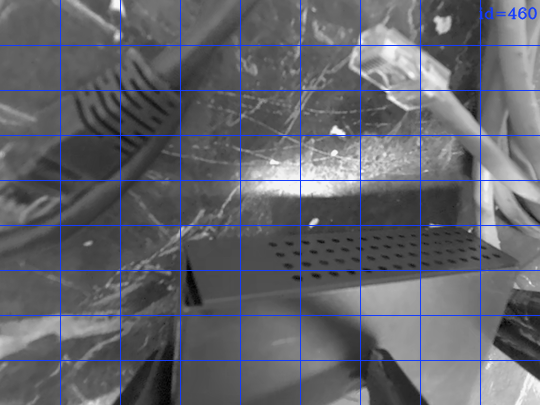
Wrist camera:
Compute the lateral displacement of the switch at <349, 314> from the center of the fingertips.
right by 19 millimeters

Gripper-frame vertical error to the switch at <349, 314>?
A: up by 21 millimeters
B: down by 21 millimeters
A: up by 21 millimeters

